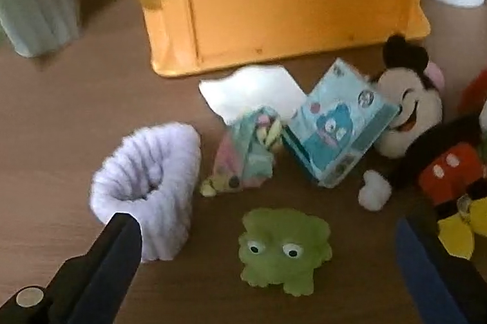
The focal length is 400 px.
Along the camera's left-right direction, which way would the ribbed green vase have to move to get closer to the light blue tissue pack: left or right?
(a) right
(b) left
a
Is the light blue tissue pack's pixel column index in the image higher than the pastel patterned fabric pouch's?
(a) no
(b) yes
b
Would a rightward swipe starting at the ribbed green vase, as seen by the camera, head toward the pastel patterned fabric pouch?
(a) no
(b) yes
b
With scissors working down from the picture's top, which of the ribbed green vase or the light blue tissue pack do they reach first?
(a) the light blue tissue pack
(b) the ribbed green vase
b
